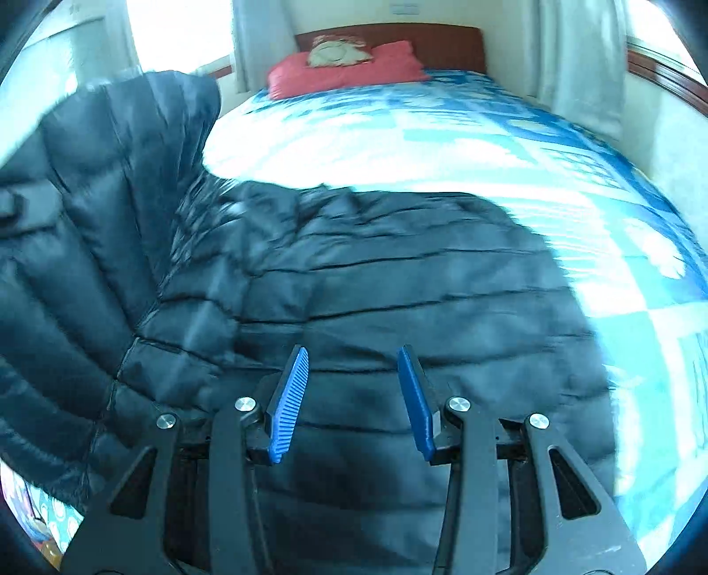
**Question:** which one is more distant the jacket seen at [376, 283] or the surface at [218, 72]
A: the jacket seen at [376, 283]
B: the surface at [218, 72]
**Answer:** B

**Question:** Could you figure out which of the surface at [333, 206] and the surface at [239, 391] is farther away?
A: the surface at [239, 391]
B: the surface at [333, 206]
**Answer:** B

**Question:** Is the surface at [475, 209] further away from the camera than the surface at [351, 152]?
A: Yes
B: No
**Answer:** B

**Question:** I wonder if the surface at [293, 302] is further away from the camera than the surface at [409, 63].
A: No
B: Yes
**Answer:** A

